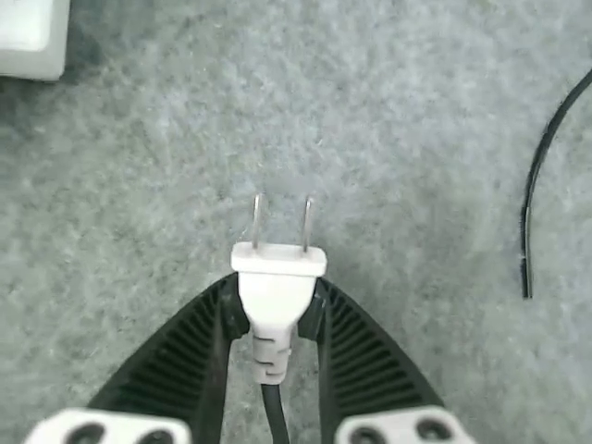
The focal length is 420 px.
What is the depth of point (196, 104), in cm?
15.7
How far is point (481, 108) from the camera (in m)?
0.185
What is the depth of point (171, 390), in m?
0.083
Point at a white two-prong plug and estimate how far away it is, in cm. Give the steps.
Position in the image: (278, 272)
Opposite edges: (239, 295), (315, 279)
Size in the image = sqrt((315 - 239)^2 + (295 - 279)^2) = 78 px
True size: about 2.1 cm
Depth = focal length * true size / size in the image = 420 * 2.1 / 78 = 11.3 cm
